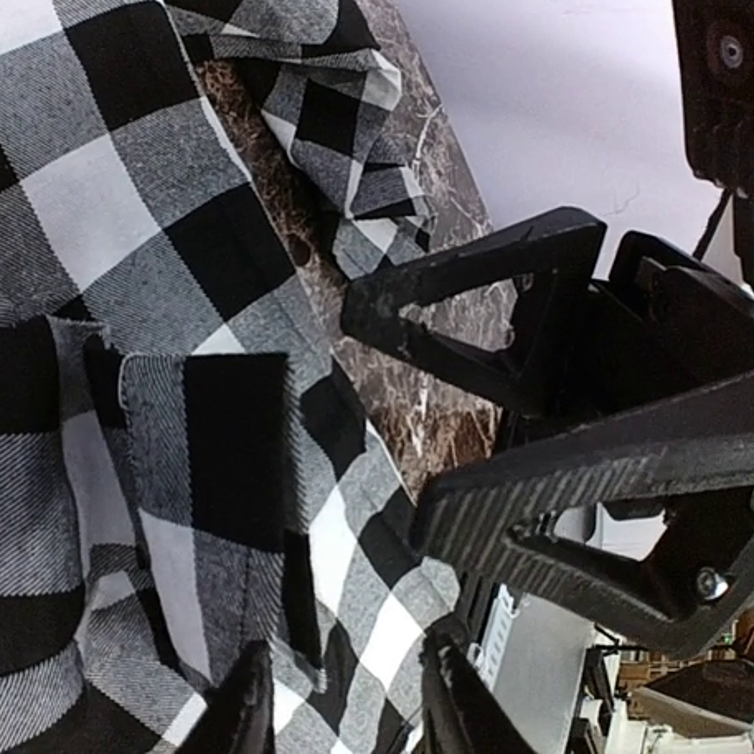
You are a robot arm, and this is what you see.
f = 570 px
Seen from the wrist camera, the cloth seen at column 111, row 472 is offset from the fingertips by 7 cm to the left.
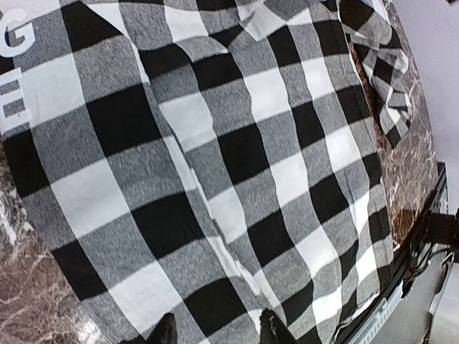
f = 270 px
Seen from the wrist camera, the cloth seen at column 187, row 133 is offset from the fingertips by 2 cm to the left.
